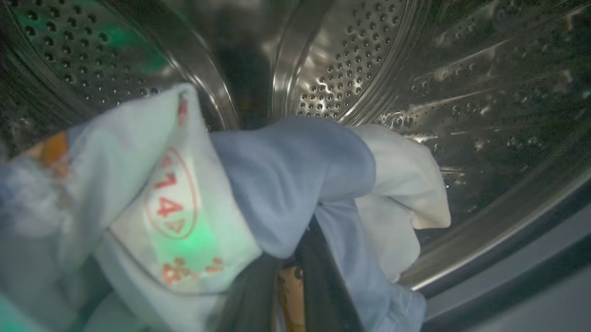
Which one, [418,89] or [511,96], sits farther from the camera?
[418,89]

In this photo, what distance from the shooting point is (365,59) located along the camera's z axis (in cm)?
34.0

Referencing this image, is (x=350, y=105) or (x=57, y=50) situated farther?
(x=350, y=105)

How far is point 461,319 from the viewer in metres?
0.124

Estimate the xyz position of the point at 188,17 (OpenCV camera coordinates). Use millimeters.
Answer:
(-115, -154, 242)

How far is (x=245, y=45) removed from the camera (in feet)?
0.902

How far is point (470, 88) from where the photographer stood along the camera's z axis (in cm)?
25.8

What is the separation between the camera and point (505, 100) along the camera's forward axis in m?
0.225

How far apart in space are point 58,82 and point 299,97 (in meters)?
0.310

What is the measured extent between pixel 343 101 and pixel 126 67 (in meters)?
0.305

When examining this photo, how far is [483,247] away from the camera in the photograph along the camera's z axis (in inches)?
5.57

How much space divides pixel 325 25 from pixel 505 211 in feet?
0.909

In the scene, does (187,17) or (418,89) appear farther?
(418,89)

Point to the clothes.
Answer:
[286, 175]

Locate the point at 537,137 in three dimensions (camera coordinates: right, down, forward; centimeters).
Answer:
(22.2, -1.9, 19.7)

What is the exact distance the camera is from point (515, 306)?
0.114 metres

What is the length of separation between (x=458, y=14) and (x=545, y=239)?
0.270m

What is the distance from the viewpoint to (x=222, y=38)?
26.4 cm
